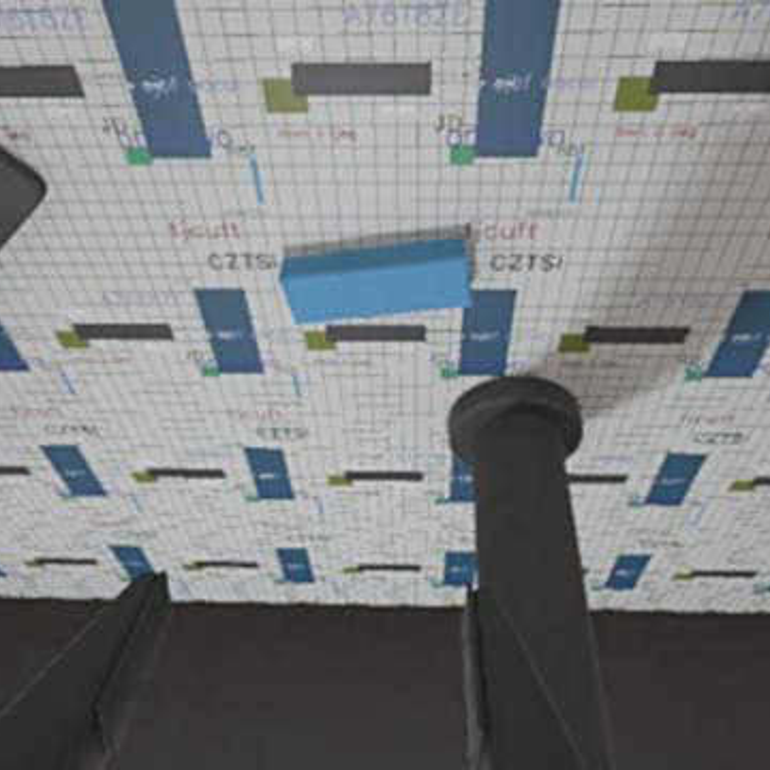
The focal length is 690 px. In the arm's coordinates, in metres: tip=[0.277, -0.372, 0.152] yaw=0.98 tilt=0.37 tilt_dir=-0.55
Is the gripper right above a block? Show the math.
Block: at (377, 281)
Where the gripper would land: (372, 88)
Error right in the picture ≈ 0.004 m
Error up in the picture ≈ -0.092 m
Picture right, in the arm's axes = (cos(yaw), sin(yaw)) = (cos(0.98), sin(0.98)) = (0.557, 0.830)
Picture up, in the arm's axes = (-sin(yaw), cos(yaw)) = (-0.830, 0.557)
Move = error right × picture right + error up × picture up = 0.004 × (0.557, 0.830) + (-0.092) × (-0.830, 0.557) = (0.079, -0.048) m
New position = tip + move = (0.277, -0.372) + (0.079, -0.048) = (0.356, -0.420) m
Distance to move = √(0.079² + (-0.048)²) = 0.092 m
Lined up (within 0.02 m)? 0.092 ≥ 0.02, so no
